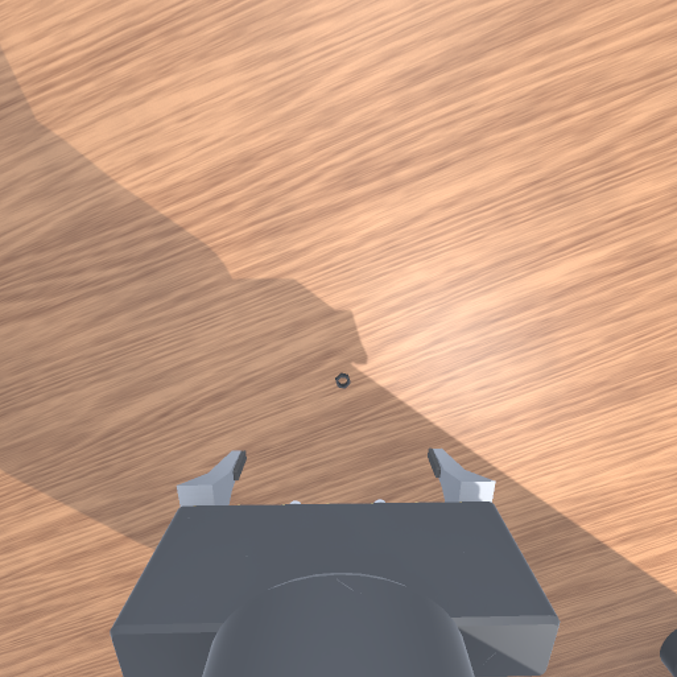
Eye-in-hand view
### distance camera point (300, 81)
0.201 metres

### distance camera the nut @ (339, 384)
0.254 metres

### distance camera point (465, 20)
0.194 metres

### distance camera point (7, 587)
0.309 metres

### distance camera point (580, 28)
0.196 metres

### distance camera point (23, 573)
0.305 metres

